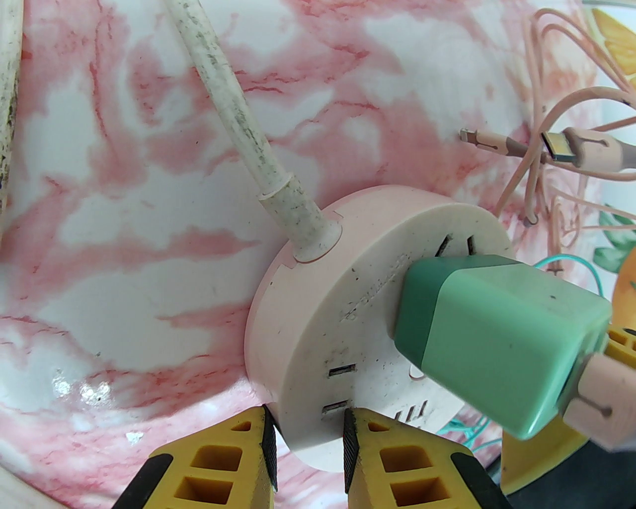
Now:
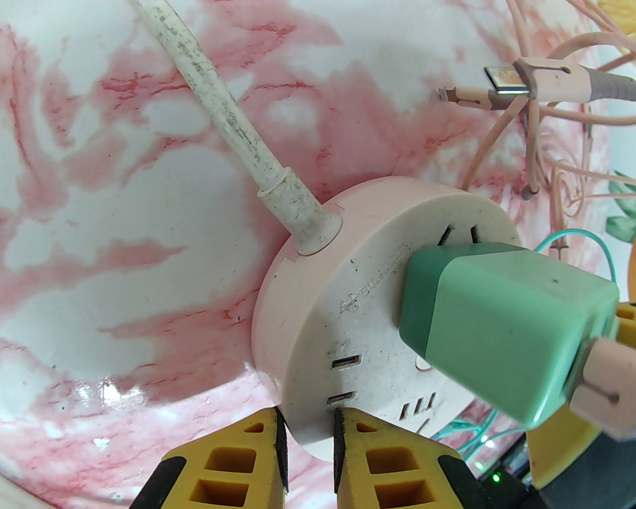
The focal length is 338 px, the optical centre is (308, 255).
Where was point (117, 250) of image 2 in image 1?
[192, 238]
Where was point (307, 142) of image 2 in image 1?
[370, 158]
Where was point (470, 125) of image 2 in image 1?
[491, 157]
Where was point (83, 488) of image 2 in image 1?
[101, 485]
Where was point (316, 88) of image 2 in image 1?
[381, 111]
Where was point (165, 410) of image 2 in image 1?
[209, 402]
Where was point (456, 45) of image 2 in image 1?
[488, 84]
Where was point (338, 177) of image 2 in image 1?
hidden
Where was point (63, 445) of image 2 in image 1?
[90, 439]
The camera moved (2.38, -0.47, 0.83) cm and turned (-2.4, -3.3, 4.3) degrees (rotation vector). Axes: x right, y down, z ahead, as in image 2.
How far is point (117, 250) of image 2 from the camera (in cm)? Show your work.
In image 1: (192, 238)
Lens distortion: too large to triangulate
Depth ≈ 7.6 cm
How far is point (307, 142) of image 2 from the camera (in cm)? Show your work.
In image 1: (370, 158)
Lens distortion: small
With the camera's turn undone = (370, 158) rotated by (2.4, 3.3, -4.3) degrees = (383, 136)
Parallax in x = 383 - 307 = 76 px
Pixels from centre = 383 - 308 = 75 px
Depth = (focal length * move right - pixels from centre * move ahead) / parallax = (338 * 2.38 - 75 * 0.83) / 76 = (804.44 - 62.25) / 76 = 742.19 / 76 = 9.8 cm
